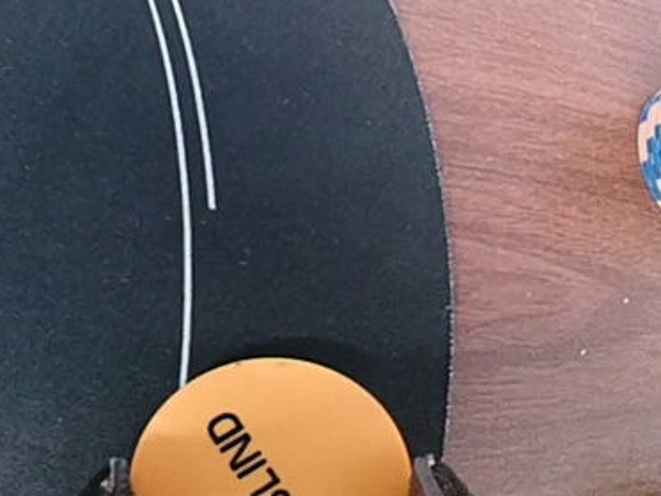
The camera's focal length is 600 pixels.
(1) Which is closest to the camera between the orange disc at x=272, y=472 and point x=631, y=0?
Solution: the orange disc at x=272, y=472
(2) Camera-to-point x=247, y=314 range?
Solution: approx. 109 mm
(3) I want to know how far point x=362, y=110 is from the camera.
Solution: approx. 120 mm
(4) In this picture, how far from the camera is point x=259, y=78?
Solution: approx. 117 mm
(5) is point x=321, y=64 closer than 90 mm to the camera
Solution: no
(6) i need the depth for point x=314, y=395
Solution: approx. 100 mm
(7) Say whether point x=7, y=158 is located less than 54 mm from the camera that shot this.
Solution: no
